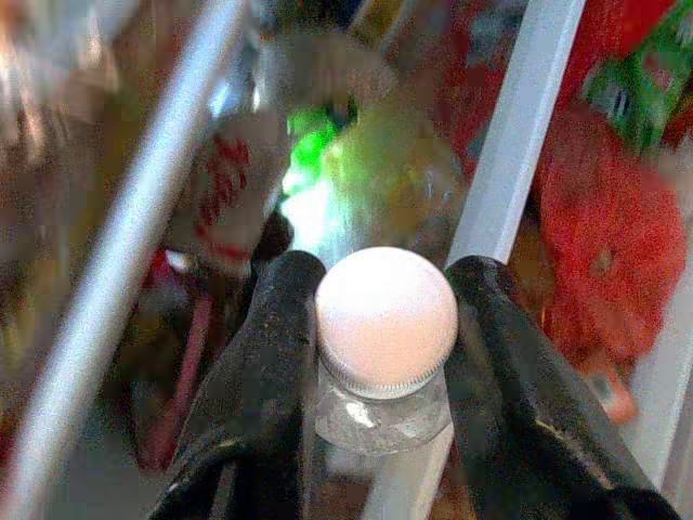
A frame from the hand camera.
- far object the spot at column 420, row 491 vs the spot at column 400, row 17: The spot at column 400, row 17.
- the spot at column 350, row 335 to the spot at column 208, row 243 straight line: 14.6 in.
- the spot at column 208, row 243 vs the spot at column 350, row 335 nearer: The spot at column 350, row 335.
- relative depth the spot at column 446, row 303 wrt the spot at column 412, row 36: -13.0 in.
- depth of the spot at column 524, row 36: 9.9 in.
